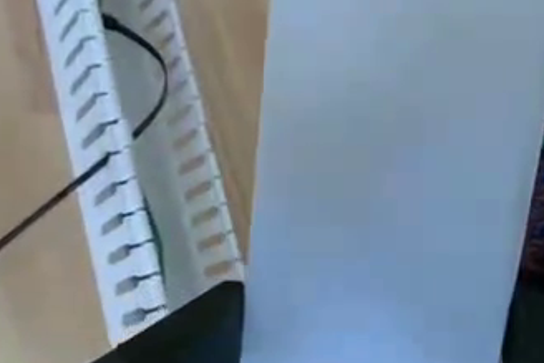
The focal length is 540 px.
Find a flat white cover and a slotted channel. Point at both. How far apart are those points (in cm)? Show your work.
Flat white cover: pixel (408, 156), depth ≈ 9.3 cm
Slotted channel: pixel (126, 214), depth ≈ 23.0 cm
Difference in the image plane ≈ 9.9 cm
Depth difference = 23.0 − 9.3 = 13.7 cm
Straight-line distance = √(difference in the image plane² + depth difference²) = √(9.9² + 13.7²) = 16.9 cm
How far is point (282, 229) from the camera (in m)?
0.10
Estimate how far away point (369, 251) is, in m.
0.10
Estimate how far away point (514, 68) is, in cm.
9.0
